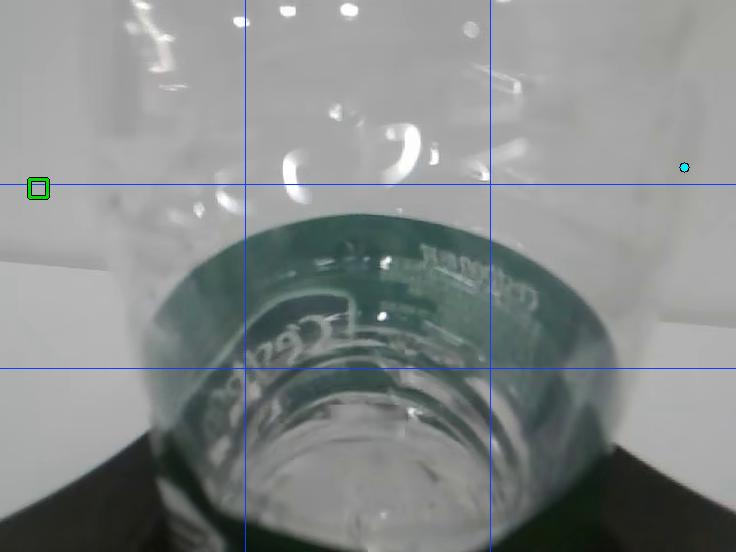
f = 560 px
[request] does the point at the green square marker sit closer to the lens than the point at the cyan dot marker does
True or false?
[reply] False.
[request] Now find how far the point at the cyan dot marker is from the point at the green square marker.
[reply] 47.6 centimeters.
